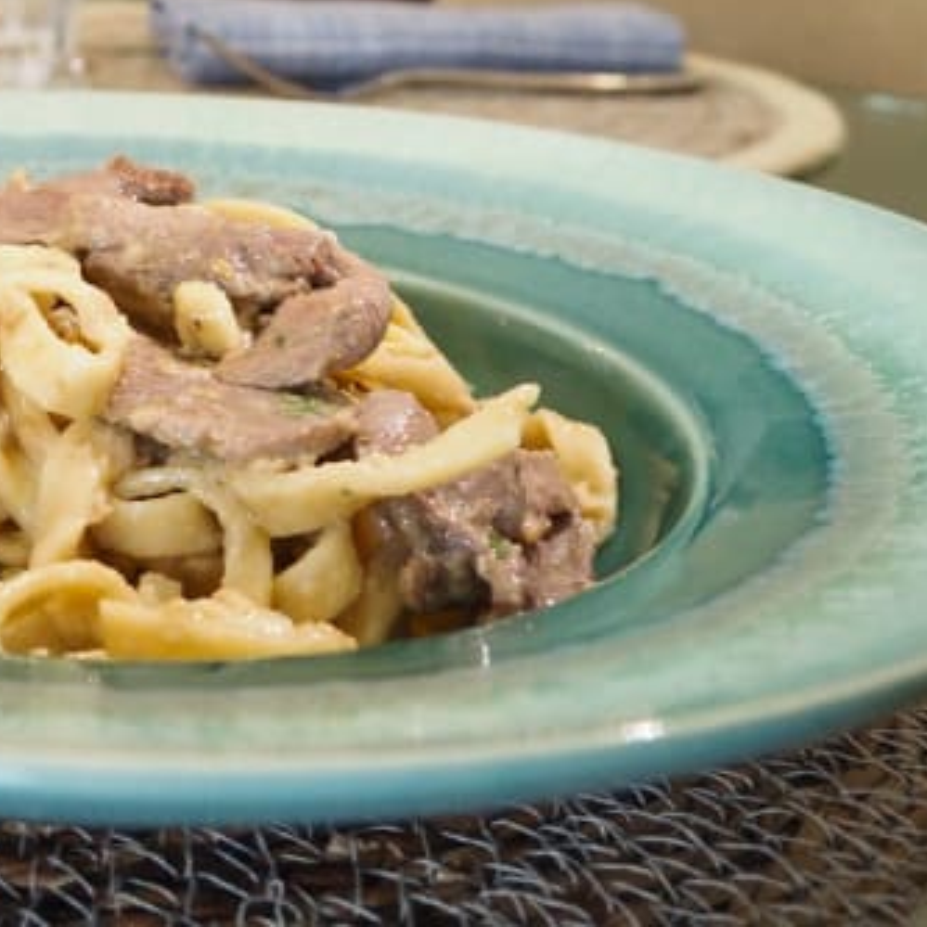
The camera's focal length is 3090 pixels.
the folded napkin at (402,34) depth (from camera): 1.3 m
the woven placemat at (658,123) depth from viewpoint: 1.2 m
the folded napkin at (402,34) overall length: 0.2 m
